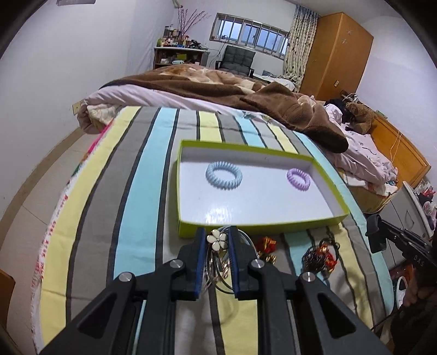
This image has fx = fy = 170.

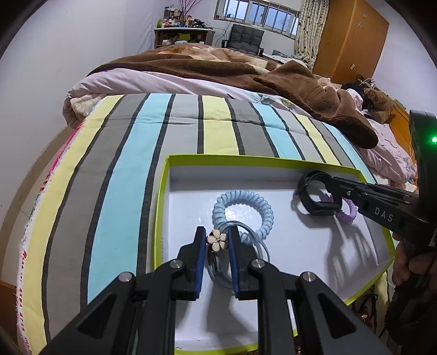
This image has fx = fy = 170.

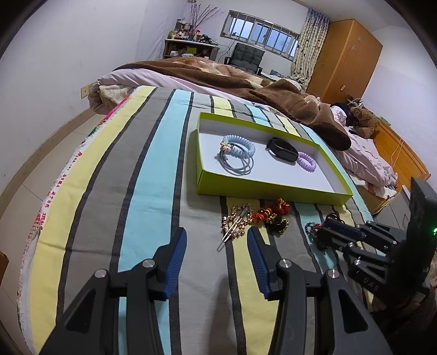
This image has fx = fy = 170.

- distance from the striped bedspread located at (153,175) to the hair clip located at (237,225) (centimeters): 11.0
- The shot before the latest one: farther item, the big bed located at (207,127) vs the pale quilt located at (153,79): pale quilt
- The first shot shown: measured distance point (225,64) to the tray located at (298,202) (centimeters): 256.7
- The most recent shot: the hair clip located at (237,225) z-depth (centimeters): 17.2
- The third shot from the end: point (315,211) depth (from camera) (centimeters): 25.2
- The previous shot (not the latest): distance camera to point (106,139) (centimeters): 18.6
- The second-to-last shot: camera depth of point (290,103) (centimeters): 45.4
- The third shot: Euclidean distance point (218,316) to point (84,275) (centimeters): 11.6
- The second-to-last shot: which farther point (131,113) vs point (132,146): point (131,113)
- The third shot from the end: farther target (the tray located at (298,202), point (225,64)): point (225,64)
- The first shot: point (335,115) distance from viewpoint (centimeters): 89.8
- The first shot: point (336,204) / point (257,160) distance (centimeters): 17.6
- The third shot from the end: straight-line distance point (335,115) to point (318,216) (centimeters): 109.8
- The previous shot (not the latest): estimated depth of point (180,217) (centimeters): 14.1
